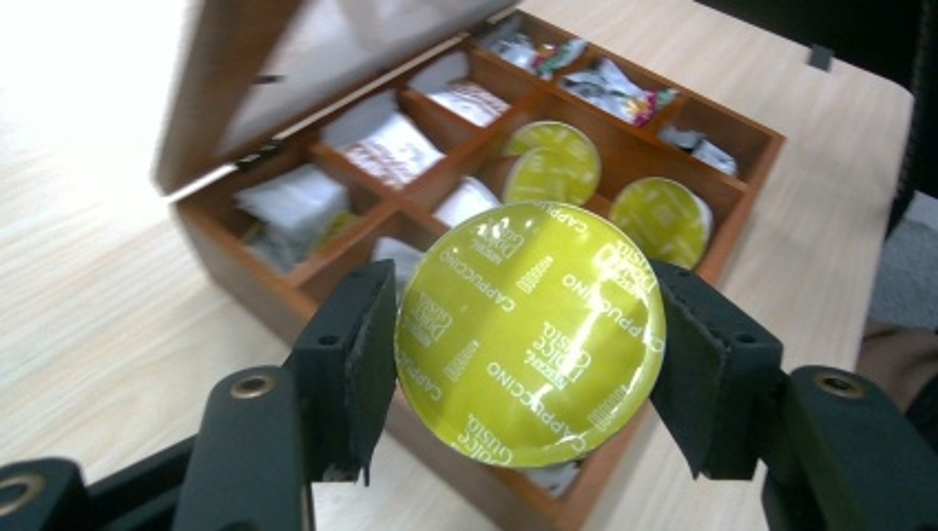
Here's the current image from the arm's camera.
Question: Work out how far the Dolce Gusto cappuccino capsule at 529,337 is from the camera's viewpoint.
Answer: Roughly 80 mm from the viewpoint.

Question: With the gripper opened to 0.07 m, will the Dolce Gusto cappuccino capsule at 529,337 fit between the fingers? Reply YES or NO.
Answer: YES.

